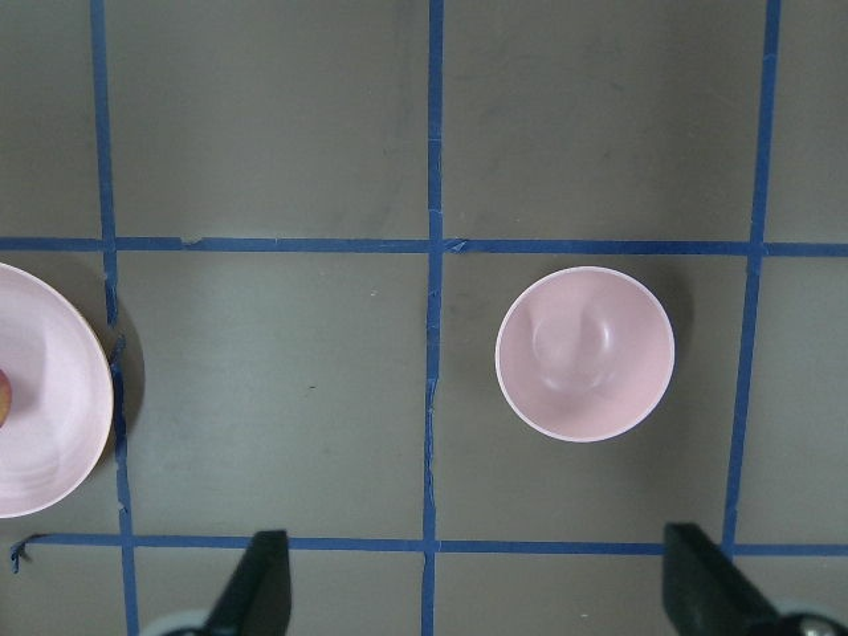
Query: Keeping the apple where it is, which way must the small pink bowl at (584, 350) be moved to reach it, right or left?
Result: left
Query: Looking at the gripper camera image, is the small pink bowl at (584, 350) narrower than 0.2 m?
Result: yes
